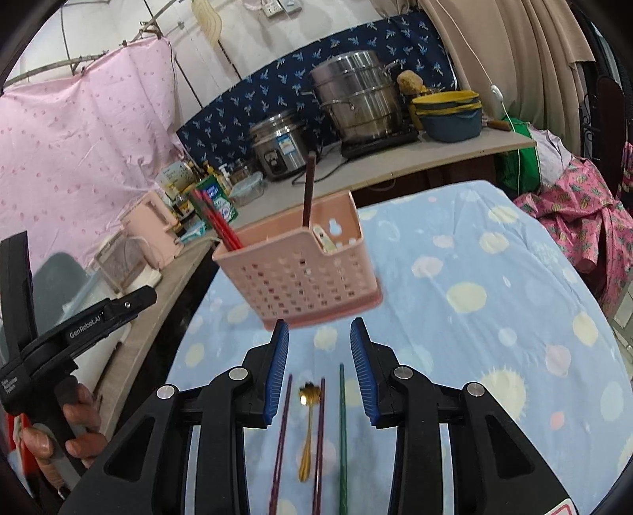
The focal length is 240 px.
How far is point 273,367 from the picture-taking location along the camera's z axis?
0.282 ft

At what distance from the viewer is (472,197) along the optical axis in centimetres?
41.1

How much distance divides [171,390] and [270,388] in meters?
0.035

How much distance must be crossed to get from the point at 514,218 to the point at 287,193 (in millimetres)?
675

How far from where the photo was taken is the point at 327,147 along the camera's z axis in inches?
43.89

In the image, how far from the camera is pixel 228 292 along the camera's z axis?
49.2 centimetres

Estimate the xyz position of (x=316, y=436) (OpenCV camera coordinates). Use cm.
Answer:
(-0.2, 18.2, 21.7)

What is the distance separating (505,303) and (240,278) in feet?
1.108

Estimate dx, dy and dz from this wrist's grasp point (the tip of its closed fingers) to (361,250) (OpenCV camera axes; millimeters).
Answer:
(49, -55, 150)

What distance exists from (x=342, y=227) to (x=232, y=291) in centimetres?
28.8

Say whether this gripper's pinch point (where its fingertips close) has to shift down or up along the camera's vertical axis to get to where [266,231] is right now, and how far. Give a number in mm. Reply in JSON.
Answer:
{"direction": "up", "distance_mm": 83}

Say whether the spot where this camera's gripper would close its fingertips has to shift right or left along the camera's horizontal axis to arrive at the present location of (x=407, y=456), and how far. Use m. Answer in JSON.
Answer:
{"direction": "right", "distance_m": 0.021}

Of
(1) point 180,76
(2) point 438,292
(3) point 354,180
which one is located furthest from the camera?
(1) point 180,76

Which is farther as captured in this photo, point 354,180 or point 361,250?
point 354,180

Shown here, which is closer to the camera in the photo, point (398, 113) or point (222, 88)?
point (398, 113)

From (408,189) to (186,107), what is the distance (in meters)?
1.307

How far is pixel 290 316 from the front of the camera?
34.1 cm

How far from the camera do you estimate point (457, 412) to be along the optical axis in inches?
2.37

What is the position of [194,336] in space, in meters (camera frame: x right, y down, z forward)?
(-0.244, 0.138, 0.427)

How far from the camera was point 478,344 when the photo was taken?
0.215 m

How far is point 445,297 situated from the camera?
11.07 inches

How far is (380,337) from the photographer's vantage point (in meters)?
0.282

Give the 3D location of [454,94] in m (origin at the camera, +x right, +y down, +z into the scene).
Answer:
(0.475, -0.600, 0.599)

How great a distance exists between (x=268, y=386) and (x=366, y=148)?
822 millimetres

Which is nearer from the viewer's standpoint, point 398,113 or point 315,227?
point 315,227

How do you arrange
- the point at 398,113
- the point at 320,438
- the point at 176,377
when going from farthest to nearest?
the point at 398,113, the point at 176,377, the point at 320,438

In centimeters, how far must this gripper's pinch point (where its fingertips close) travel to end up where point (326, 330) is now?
20.2
